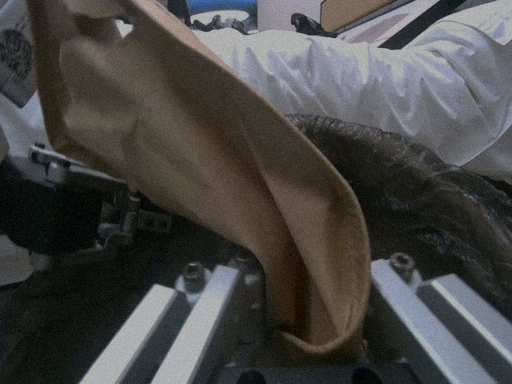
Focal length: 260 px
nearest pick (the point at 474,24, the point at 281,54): the point at 281,54
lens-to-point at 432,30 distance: 610 millimeters
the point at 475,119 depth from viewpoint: 540 millimeters
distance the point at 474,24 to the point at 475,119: 163 millimeters
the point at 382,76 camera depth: 530 millimeters
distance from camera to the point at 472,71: 541 millimeters
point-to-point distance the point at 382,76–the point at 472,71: 198 millimeters
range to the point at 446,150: 545 millimeters
